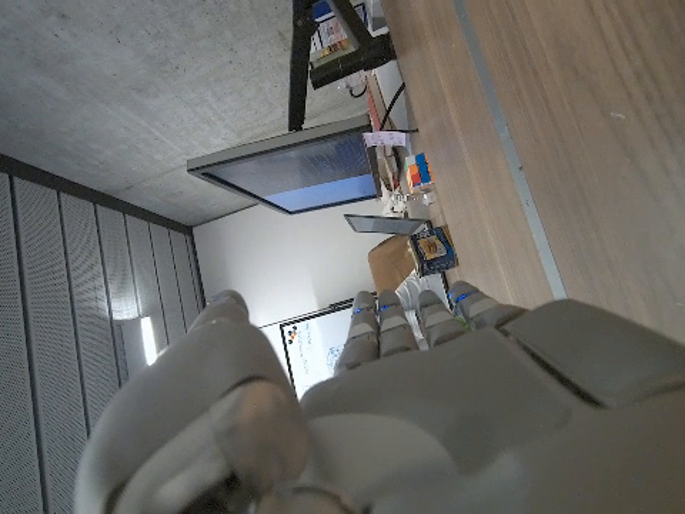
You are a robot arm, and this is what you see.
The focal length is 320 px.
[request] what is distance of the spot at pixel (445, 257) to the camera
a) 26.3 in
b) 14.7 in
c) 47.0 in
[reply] a) 26.3 in
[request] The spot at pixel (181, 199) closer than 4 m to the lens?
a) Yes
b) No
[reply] a) Yes
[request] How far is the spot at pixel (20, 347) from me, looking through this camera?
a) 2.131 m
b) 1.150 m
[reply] b) 1.150 m
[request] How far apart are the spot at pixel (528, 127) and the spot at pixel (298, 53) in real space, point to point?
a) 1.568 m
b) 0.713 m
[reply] b) 0.713 m
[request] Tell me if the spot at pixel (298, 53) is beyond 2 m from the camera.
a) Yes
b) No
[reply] b) No
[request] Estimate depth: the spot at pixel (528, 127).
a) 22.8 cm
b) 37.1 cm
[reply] a) 22.8 cm
